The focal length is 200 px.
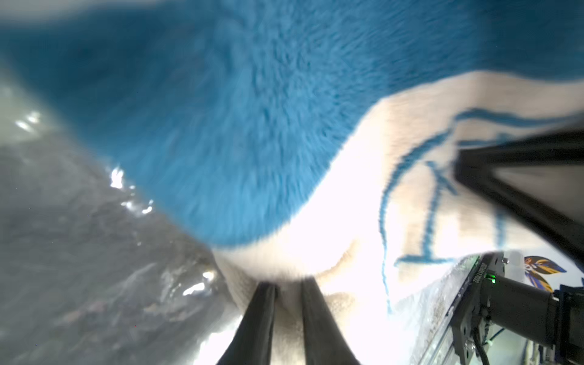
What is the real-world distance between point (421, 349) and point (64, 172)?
0.32m

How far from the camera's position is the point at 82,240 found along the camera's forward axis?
7.0 cm

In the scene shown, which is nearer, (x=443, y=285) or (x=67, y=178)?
(x=67, y=178)

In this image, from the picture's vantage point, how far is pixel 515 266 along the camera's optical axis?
1.453 ft

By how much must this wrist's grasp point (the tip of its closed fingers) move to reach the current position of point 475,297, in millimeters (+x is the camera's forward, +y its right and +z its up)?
(184, 256, -108)

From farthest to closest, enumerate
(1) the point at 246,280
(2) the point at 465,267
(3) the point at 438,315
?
1. (2) the point at 465,267
2. (3) the point at 438,315
3. (1) the point at 246,280

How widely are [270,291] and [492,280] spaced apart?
376 millimetres

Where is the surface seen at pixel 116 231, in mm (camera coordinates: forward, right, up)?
(75, -63, -19)

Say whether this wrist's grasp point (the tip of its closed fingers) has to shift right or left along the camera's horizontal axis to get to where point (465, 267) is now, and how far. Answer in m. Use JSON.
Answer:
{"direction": "right", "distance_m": 0.246}

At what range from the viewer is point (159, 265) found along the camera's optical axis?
0.08m

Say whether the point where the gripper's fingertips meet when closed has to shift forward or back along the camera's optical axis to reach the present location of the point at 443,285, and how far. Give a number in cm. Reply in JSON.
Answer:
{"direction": "forward", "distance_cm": 14.7}

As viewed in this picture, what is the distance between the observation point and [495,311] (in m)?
0.28

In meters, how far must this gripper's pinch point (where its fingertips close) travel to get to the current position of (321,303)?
0.02

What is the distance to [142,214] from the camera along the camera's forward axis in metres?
0.08

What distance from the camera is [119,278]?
0.08 meters

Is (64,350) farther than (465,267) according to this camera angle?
No

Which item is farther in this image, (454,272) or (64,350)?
(454,272)

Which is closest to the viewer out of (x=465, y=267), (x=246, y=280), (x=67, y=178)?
(x=67, y=178)

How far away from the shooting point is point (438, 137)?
0.10 meters

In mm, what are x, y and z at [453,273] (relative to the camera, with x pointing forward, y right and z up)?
(262, 212, -119)

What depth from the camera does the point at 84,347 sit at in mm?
71

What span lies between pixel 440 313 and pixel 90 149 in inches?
13.42

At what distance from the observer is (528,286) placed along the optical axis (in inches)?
10.71

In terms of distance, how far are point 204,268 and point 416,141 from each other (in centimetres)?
11.2

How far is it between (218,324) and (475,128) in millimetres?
145

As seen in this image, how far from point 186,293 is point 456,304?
33.6 centimetres

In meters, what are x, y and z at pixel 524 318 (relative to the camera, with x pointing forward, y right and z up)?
(0.255, 0.295, -0.169)
